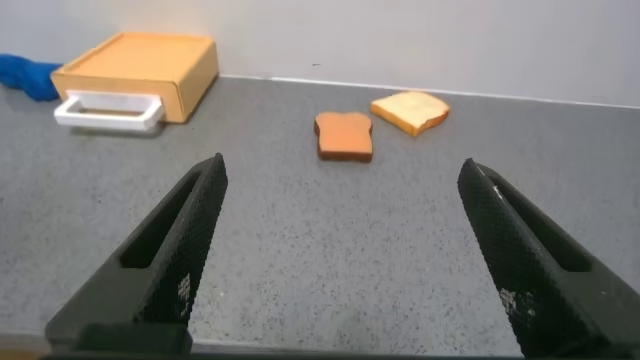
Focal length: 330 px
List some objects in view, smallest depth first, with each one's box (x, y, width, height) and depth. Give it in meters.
brown toast slice: [314, 112, 59, 51], 0.511 m
orange box: [51, 32, 167, 91], 0.541 m
blue object: [0, 54, 62, 47], 0.589 m
white bread slice: [371, 91, 79, 46], 0.591 m

